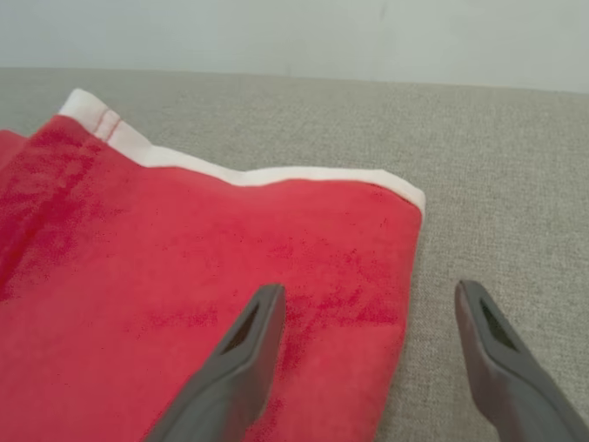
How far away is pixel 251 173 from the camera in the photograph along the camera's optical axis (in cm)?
17.2

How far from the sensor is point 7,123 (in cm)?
34.2

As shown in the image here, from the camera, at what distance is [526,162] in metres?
0.211

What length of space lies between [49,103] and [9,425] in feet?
1.008

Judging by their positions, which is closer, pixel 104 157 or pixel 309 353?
pixel 309 353

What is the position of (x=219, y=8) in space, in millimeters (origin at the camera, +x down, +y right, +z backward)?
(-229, -77, -521)

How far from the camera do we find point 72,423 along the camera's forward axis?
0.367ft

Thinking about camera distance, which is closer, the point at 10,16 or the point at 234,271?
the point at 234,271

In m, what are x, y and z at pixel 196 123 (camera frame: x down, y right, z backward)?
(-0.060, -0.060, -0.298)

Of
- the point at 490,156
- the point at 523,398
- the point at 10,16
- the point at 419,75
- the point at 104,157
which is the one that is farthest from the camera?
the point at 10,16

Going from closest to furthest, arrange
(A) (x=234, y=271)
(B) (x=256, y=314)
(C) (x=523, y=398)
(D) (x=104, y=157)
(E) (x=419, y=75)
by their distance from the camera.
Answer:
(C) (x=523, y=398), (B) (x=256, y=314), (A) (x=234, y=271), (D) (x=104, y=157), (E) (x=419, y=75)

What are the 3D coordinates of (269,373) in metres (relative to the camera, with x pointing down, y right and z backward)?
(0.034, -0.006, -0.093)

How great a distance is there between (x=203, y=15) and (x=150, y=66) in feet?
0.357

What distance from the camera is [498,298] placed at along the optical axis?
0.486 feet

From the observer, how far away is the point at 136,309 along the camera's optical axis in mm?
133

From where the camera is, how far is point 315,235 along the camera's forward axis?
14.0cm

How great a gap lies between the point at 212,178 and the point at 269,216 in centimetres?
3.2

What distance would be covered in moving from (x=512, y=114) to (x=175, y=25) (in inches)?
16.77

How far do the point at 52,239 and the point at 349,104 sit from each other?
0.201 metres

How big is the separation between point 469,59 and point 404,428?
42.9cm

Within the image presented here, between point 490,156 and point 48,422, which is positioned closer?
point 48,422

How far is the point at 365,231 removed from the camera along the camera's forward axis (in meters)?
0.138

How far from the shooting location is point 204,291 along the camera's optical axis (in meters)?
0.133
